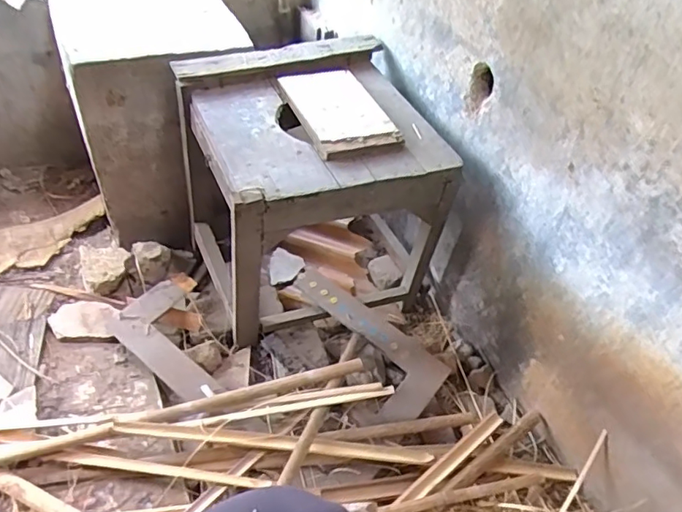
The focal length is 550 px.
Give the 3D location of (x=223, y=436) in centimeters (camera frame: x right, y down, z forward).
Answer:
(-19.9, 30.5, 93.1)

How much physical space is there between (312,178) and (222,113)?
0.24m

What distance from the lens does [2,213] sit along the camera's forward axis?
52.04 inches

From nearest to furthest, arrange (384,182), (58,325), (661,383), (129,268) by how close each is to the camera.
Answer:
(661,383) < (384,182) < (58,325) < (129,268)

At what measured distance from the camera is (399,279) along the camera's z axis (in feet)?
4.20

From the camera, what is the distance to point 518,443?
3.468 feet

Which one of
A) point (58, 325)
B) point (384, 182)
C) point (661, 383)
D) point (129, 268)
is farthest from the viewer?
point (129, 268)

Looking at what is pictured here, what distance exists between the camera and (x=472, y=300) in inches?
45.54

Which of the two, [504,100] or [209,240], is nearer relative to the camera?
[504,100]

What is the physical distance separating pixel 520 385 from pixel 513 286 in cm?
20.9

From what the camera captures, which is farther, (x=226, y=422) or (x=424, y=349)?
(x=424, y=349)

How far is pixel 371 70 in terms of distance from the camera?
1155 millimetres

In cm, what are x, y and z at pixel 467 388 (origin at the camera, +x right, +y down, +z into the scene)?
(25.9, 27.0, 112.9)

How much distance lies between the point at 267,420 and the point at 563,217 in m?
0.61

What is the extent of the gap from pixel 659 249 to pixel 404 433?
0.53m

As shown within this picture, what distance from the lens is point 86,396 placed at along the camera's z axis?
3.363 feet

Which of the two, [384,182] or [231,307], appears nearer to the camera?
[384,182]

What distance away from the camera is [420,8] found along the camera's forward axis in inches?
42.41

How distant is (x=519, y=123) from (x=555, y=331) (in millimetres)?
360

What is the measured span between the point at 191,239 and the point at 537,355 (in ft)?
2.70

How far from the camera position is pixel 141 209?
4.091ft

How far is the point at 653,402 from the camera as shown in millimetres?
815

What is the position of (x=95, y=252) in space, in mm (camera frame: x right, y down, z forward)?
(-541, -7, 1213)
